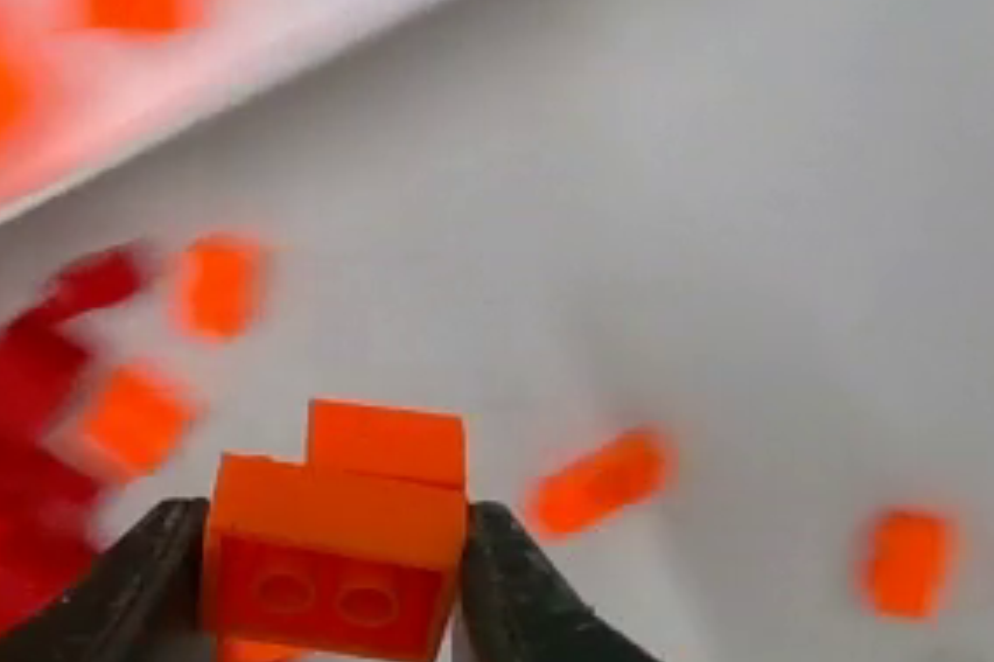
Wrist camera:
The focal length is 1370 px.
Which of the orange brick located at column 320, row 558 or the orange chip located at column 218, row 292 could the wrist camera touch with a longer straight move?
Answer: the orange chip
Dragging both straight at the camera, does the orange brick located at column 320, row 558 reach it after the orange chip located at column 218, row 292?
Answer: no
